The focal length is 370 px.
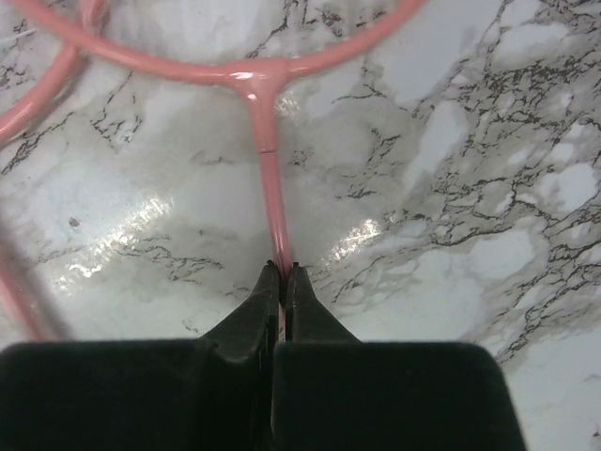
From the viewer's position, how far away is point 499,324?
179mm

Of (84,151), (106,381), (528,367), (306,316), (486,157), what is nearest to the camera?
(106,381)

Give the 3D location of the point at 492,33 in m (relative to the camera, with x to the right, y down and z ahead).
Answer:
(0.077, -0.079, 0.148)

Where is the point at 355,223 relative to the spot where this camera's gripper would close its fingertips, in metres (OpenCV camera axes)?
(0.028, -0.021, 0.008)

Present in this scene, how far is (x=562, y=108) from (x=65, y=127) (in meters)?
0.203

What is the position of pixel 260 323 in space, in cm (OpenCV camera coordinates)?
(-1.0, 2.3, 8.9)

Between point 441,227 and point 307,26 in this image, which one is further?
point 441,227

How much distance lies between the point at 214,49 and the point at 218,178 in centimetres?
4.7

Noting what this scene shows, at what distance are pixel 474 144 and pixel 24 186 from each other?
0.180 metres

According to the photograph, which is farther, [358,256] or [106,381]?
[358,256]

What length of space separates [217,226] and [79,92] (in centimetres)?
6.9

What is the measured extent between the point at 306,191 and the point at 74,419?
0.415 ft

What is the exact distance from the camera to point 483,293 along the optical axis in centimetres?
17.4

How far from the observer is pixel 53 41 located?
0.416 ft

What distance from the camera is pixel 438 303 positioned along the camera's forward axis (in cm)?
17.2

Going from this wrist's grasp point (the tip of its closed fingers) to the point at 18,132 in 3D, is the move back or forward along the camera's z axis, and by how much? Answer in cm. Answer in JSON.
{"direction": "back", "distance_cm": 1.8}

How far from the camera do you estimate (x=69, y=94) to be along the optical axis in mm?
131

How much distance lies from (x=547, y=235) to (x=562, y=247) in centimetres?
1.2

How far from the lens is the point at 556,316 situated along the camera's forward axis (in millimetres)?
183

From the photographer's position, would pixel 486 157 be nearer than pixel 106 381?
No

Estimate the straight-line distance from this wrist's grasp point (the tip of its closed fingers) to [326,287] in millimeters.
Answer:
22

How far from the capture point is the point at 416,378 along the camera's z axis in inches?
1.25

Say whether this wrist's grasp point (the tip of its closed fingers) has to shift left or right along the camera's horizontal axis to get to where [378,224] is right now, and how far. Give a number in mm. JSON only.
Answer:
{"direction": "right", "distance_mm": 39}

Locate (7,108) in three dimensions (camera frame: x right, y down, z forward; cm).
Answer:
(-10.5, -4.2, 12.9)

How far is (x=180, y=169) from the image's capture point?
5.60 inches

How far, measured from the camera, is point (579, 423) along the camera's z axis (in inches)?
7.95

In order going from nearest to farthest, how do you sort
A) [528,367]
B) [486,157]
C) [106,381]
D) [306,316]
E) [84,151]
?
1. [106,381]
2. [306,316]
3. [84,151]
4. [486,157]
5. [528,367]
